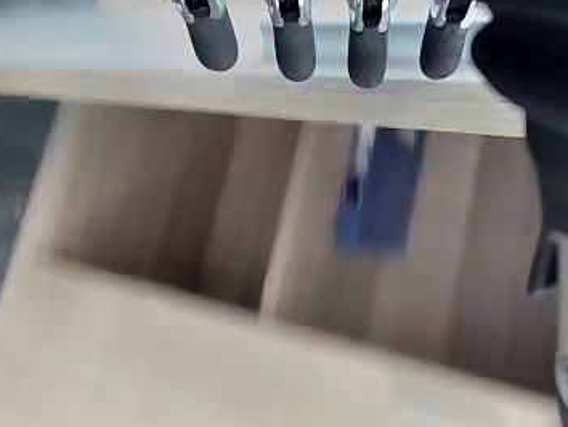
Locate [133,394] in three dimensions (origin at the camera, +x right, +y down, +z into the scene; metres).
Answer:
(-0.160, 0.194, 0.590)

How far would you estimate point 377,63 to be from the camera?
0.579 feet

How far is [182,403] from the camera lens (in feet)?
1.81

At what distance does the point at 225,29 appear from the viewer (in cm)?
15.9

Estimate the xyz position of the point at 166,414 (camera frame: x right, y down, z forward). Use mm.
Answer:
(-119, 207, 561)

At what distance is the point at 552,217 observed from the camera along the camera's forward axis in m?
0.06

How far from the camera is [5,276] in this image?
0.76 m

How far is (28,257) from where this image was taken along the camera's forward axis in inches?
29.22

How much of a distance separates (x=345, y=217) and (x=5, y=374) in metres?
0.50

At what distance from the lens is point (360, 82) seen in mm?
186

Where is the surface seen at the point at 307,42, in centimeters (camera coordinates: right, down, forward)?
(0.9, -6.3, 17.3)

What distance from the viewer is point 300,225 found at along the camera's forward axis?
1.728 ft

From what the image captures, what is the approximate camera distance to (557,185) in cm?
5.3
